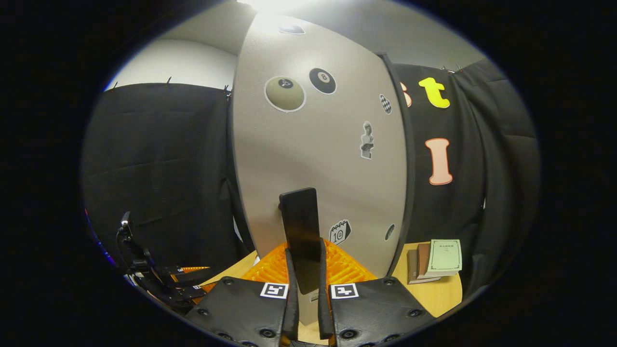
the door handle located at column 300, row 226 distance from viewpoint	4.5 in
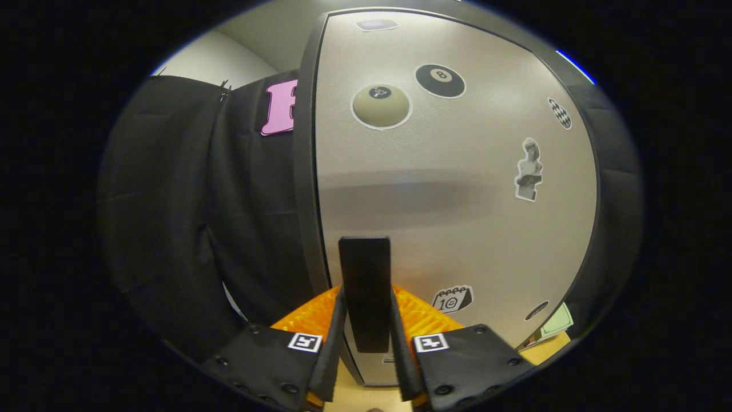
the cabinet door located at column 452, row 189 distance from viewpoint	5.0 in
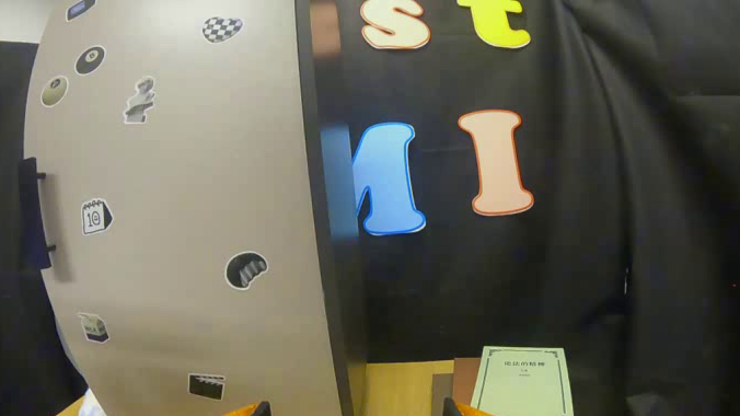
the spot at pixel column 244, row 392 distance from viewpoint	14.1 in
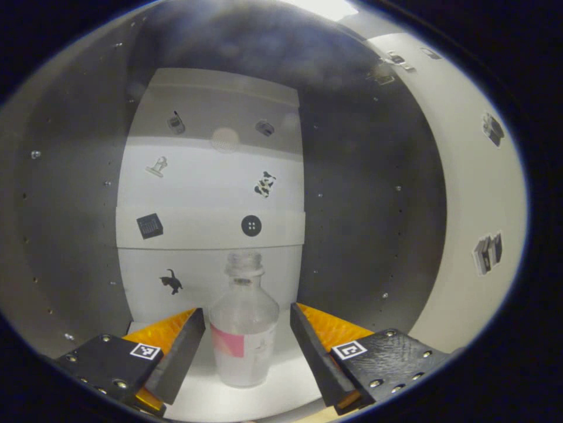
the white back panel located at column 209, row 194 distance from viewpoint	3.5 in
